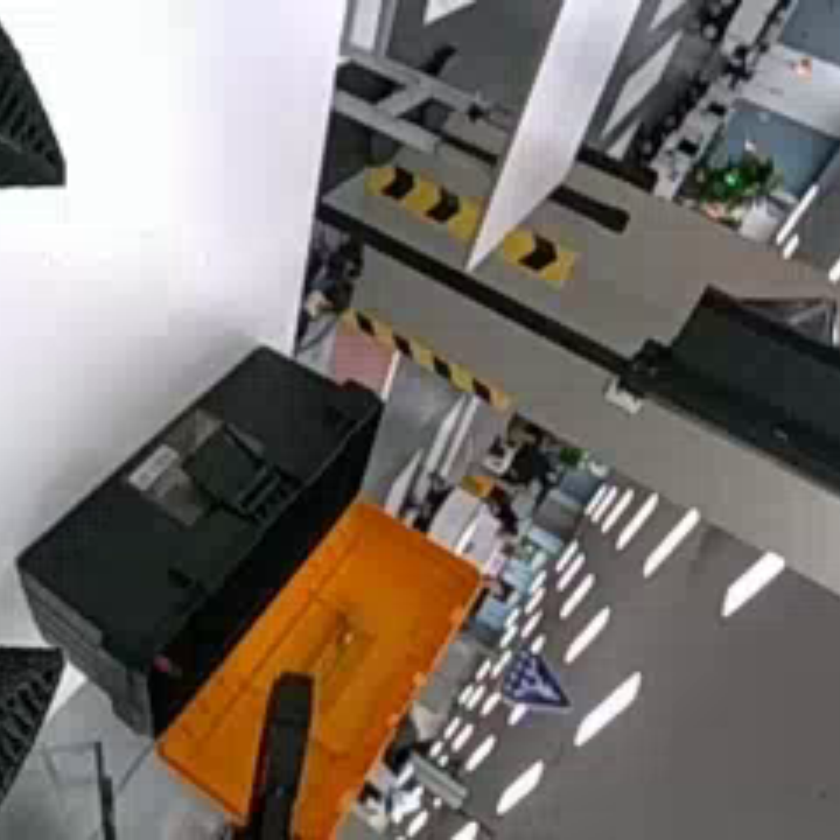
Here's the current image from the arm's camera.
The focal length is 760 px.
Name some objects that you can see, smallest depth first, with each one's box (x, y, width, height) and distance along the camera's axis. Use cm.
white panel: [469, 0, 171, 270]; 135.1 cm
blue triangular pennant: [500, 651, 70, 59]; 524.8 cm
white panel: [602, 32, 80, 104]; 699.2 cm
green plant: [696, 147, 84, 70]; 960.3 cm

